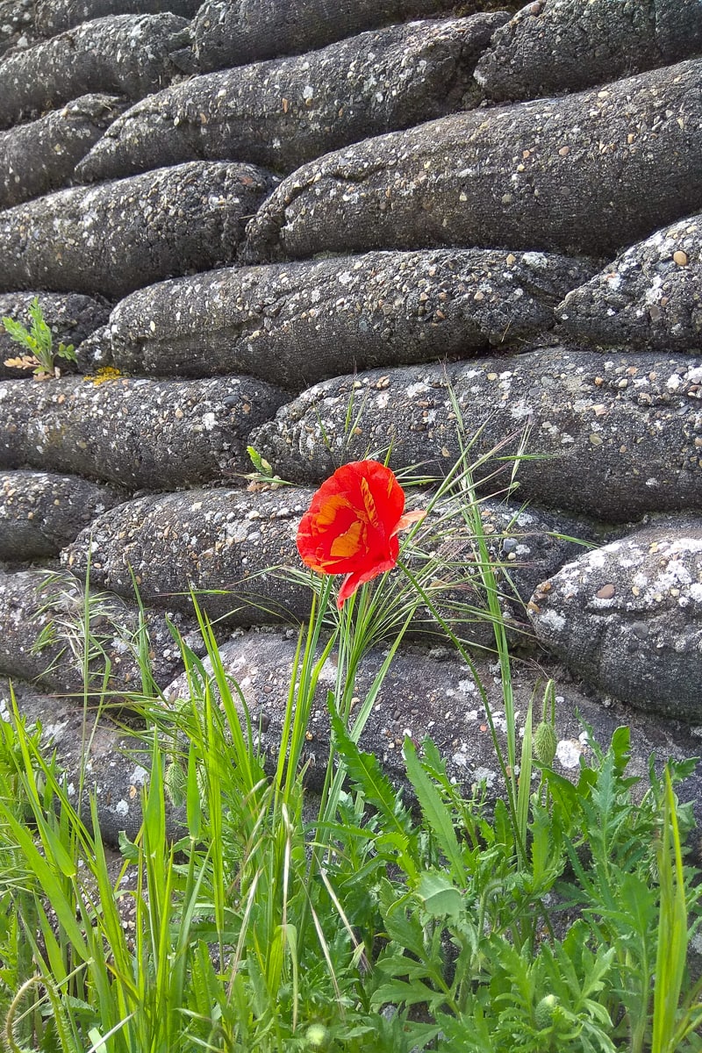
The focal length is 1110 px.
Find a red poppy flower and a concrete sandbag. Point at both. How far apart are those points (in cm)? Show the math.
Red poppy flower: at (354, 525), depth ≈ 70.2 cm
Concrete sandbag: at (268, 542), depth ≈ 105.6 cm
Offset across the image ≈ 8.2 cm
Depth offset = 105.6 - 70.2 = 35.4 cm
Straight-line distance = sqrt(offset across the image^2 + depth offset^2) = sqrt(8.2^2 + 35.4^2) = 36.3 cm
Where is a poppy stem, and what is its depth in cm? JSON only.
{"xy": [483, 698], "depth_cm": 70.9}
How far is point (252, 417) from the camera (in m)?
1.19
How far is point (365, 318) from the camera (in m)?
1.10
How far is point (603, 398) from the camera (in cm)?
92.5
